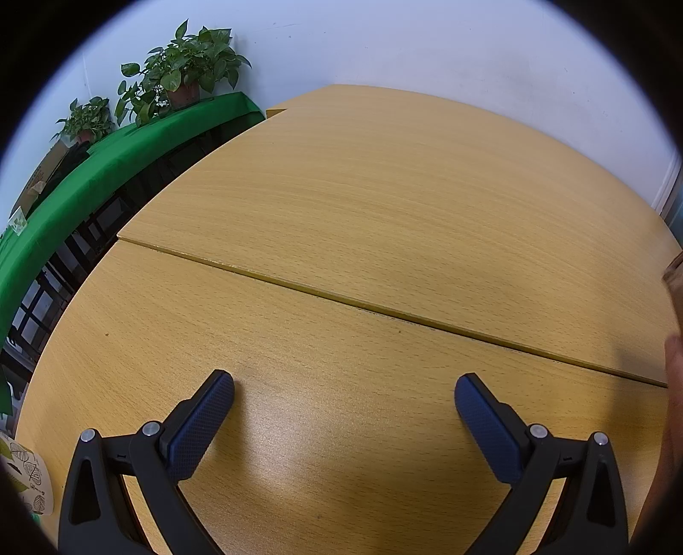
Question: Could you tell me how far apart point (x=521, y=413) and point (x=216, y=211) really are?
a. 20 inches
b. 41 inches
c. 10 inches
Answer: c

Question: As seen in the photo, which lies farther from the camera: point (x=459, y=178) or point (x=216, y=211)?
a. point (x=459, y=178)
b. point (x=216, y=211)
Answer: a

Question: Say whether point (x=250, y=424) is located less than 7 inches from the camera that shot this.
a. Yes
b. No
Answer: a

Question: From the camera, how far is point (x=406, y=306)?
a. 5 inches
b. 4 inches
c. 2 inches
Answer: a

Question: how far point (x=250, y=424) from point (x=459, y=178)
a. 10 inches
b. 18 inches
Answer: a

